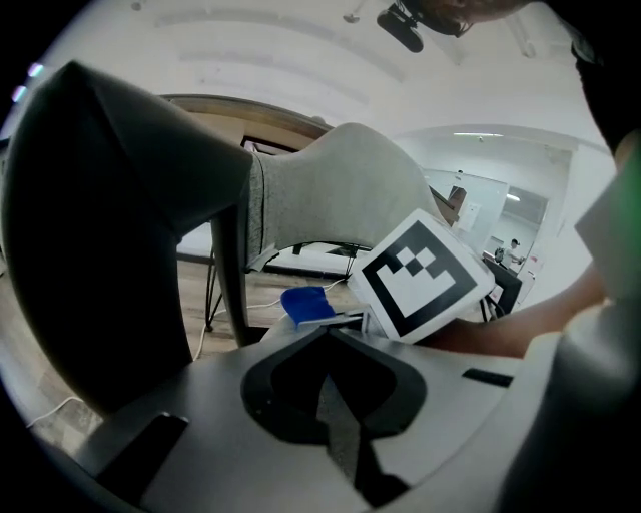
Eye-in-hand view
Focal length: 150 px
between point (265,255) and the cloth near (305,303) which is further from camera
The cloth near (305,303).
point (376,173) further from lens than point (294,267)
No.
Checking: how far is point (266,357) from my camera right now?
6.4 cm.
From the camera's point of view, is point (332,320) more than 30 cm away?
No.
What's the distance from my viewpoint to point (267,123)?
22.4 cm.
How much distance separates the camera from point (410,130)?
191.6 cm.
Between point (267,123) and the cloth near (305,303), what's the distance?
32.5 cm.
